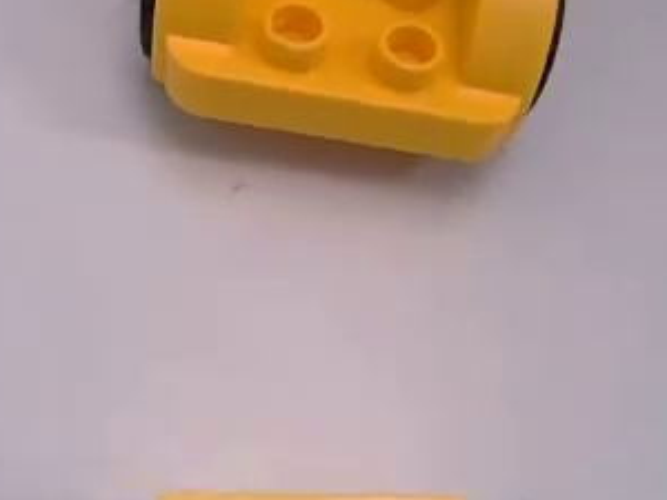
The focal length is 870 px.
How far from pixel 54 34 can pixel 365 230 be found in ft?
0.201

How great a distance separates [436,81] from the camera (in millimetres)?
126

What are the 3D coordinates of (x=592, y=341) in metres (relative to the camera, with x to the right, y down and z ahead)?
(0.039, 0.014, 0.133)

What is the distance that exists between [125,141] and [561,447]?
0.262 ft

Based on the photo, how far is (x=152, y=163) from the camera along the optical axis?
13.4 centimetres

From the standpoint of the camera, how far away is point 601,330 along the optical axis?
134 mm

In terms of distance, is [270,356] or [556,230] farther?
[556,230]

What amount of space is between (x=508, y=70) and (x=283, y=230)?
0.040m

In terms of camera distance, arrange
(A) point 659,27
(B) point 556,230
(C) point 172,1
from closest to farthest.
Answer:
(C) point 172,1
(B) point 556,230
(A) point 659,27

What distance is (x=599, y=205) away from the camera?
0.480 feet

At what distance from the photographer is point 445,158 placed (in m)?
0.145

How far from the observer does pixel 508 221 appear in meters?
0.141

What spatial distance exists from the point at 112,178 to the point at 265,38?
0.032 metres

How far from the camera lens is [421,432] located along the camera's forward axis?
0.396ft

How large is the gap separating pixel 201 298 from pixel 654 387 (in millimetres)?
69

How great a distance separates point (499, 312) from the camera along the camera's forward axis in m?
0.133

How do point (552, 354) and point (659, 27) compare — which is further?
point (659, 27)

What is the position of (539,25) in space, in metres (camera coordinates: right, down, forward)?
(0.029, -0.032, 0.124)

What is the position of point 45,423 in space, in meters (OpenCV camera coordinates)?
(-0.038, 0.023, 0.112)

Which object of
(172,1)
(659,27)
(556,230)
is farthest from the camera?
(659,27)

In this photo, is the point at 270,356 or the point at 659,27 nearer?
the point at 270,356

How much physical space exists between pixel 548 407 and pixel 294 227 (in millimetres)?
46

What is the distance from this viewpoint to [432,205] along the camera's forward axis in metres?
0.140
